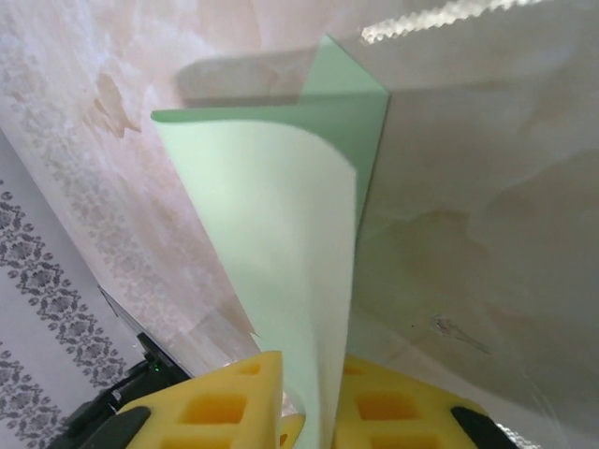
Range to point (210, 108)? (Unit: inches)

4.2 inches

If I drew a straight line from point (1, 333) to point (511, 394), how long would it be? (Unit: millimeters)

756 millimeters

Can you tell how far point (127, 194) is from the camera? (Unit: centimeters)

21.5 centimeters

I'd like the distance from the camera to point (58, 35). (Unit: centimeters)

16.4 centimeters

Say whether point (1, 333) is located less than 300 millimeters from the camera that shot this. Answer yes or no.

no

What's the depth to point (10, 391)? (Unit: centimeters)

61.7 centimeters

